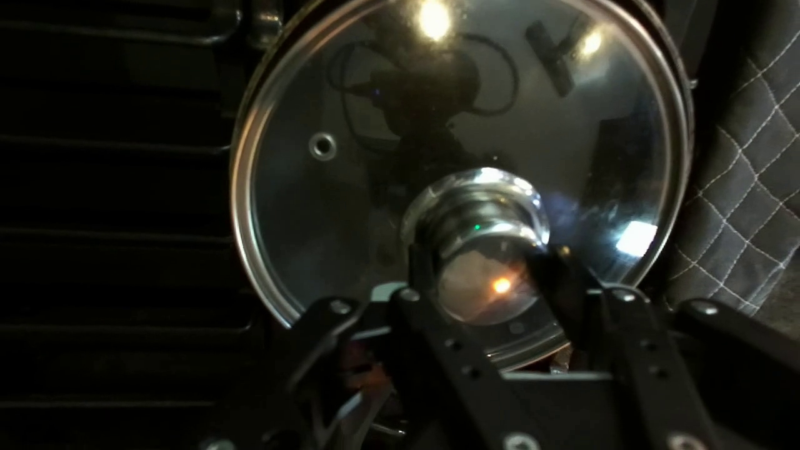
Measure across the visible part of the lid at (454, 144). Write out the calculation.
Actual size ≈ 18.9 cm
Endpoints: (232, 171), (687, 117)
Apparent size = √((687 − 232)² + (171 − 117)²) = 458 px
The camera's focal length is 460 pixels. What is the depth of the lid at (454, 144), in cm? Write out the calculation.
Depth = focal length × actual size ÷ apparent size = 460 × 18.9 ÷ 458 = 19.0 cm
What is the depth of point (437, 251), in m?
0.164
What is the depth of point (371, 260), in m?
0.214
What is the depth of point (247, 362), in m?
0.332
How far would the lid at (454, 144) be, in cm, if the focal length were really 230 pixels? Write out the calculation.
Depth = focal length × actual size ÷ apparent size = 230 × 18.9 ÷ 458 = 9.5 cm
